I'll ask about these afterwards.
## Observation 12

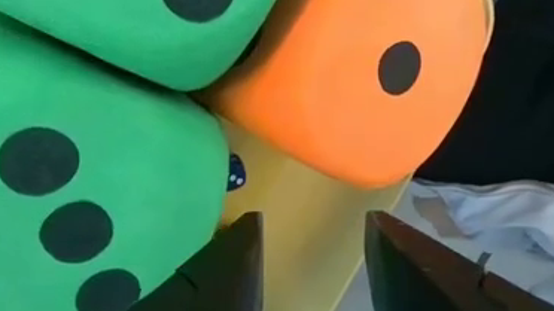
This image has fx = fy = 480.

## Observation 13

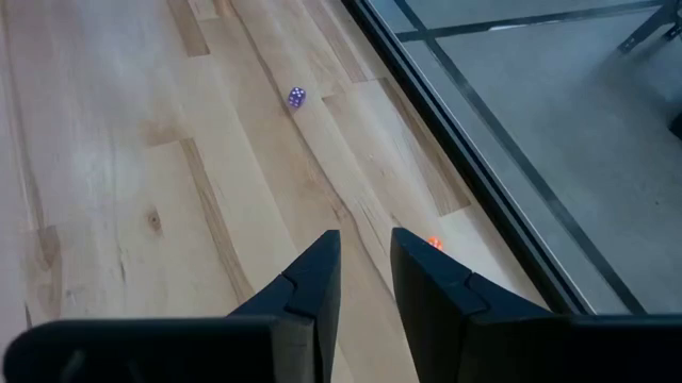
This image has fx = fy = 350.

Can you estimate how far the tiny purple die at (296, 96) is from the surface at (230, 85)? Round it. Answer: Roughly 7 cm in a straight line.
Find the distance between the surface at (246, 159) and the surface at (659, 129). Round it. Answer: My estimate is 265 cm.
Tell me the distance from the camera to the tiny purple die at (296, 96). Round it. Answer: That's 34 cm.
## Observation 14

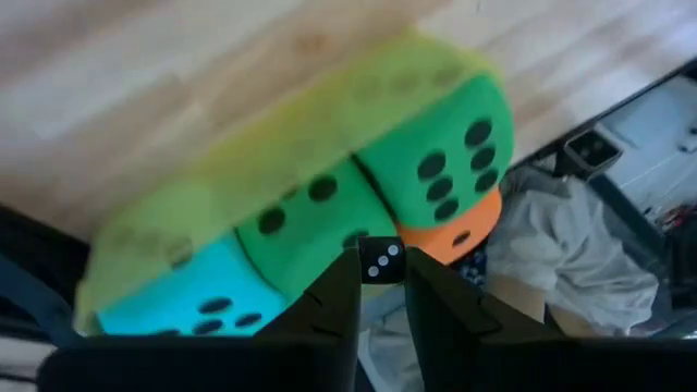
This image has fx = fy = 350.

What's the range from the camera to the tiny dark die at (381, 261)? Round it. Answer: About 10 cm.
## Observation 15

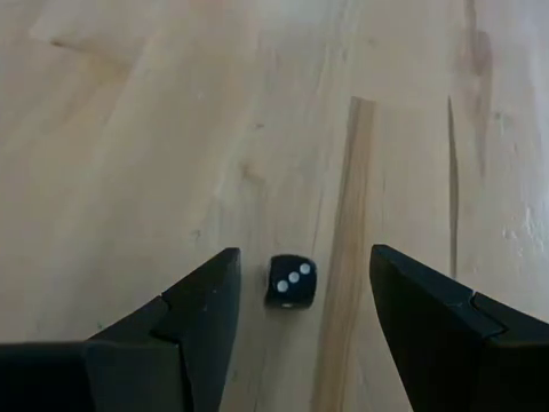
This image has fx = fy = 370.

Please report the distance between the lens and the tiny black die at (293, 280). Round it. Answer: About 11 cm from the camera.
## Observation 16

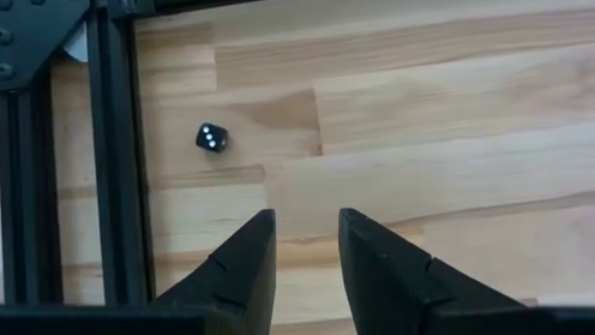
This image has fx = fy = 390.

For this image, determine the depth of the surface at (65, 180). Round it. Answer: Approximately 22 cm.
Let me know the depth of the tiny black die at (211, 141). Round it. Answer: It's roughly 21 cm from the lens.
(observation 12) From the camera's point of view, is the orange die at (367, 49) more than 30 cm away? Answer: No.
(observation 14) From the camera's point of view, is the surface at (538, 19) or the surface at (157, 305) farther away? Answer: Probably the surface at (538, 19).
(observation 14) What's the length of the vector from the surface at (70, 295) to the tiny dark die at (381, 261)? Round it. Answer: roughly 20 cm
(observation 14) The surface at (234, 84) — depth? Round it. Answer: Approximately 19 cm.
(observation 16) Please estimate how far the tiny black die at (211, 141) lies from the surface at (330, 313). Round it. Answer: Looks like 11 cm.
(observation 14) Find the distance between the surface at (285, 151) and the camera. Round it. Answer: Depth: 20 cm.
